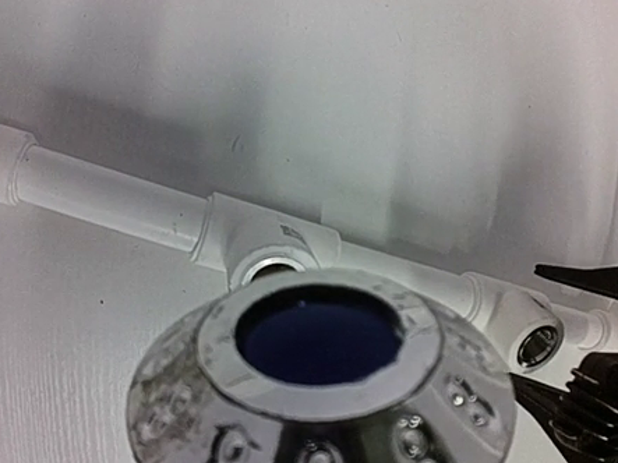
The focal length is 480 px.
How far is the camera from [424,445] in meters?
0.063

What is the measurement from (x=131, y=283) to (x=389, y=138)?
0.158 metres

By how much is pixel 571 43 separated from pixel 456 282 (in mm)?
221

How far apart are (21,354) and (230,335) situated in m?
0.183

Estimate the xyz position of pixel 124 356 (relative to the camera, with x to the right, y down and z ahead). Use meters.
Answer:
(-0.091, 0.062, 0.218)

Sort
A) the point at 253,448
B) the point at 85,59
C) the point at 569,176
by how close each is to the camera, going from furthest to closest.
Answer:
the point at 569,176 > the point at 85,59 > the point at 253,448

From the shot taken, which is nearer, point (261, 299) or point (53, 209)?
point (261, 299)

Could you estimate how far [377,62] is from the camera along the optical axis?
25.8 centimetres

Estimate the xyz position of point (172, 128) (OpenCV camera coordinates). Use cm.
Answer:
(-6.8, -5.0, 22.4)

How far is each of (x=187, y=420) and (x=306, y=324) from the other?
0.087 ft

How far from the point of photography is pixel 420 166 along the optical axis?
267 millimetres

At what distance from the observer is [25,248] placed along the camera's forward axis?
203mm

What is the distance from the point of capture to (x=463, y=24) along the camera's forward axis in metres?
0.277

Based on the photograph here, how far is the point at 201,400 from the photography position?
0.069 metres

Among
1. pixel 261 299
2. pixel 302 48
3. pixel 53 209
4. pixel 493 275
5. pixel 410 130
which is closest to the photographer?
pixel 261 299

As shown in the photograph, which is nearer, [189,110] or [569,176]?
[189,110]

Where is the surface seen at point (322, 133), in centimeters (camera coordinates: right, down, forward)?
(0.7, -5.2, 24.8)

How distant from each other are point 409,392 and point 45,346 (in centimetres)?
20.3

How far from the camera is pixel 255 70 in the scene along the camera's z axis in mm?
236

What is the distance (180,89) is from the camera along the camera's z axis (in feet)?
0.737

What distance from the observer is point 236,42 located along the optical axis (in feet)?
0.762

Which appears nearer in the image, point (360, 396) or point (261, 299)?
point (360, 396)

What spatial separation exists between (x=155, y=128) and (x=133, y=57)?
39 mm
